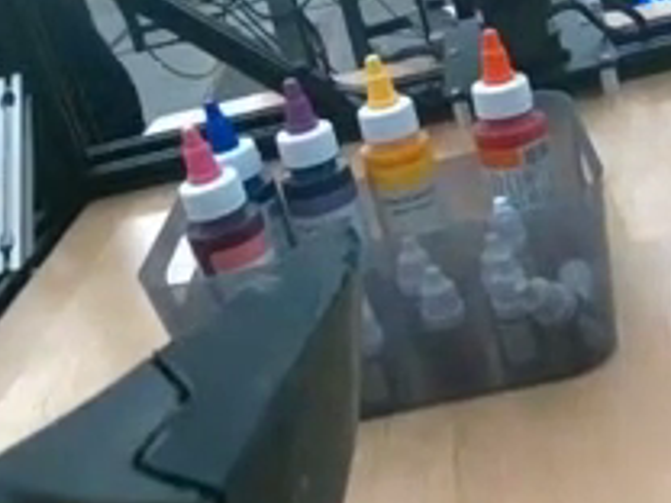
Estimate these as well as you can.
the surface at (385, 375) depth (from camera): 450 mm
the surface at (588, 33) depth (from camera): 765 mm
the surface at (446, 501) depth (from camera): 393 mm
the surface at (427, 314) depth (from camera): 446 mm
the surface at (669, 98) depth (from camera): 679 mm
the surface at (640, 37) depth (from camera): 761 mm
